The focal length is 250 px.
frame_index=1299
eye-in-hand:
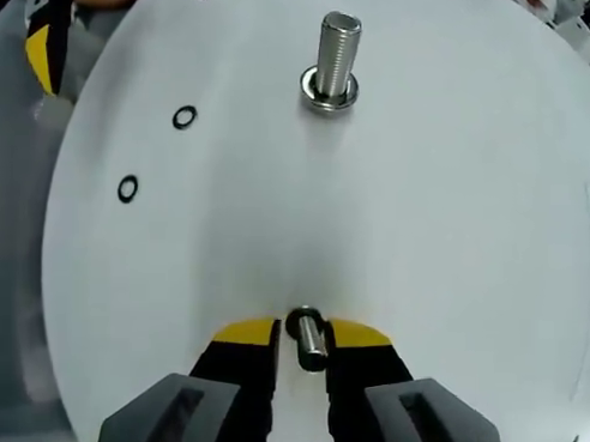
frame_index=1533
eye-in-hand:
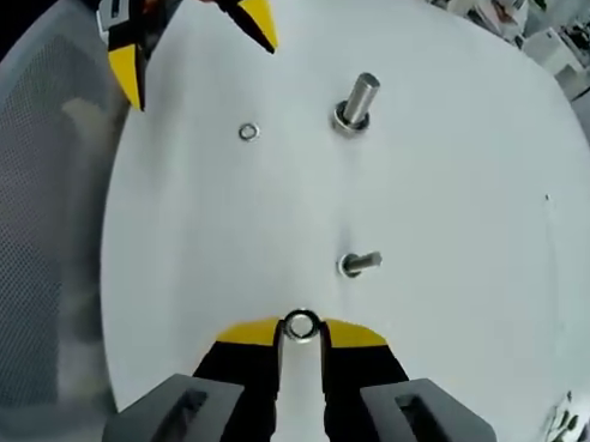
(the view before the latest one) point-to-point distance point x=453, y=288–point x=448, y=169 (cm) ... 7.7
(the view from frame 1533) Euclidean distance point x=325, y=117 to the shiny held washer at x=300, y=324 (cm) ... 18.9
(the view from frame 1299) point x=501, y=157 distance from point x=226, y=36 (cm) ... 24.5
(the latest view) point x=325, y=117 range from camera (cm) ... 23.4
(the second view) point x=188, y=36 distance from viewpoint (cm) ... 25.5
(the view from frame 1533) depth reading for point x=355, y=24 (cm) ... 28.6
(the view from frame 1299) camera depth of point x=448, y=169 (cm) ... 14.4
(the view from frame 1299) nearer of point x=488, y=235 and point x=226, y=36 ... point x=488, y=235
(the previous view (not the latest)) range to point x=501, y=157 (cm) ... 14.7
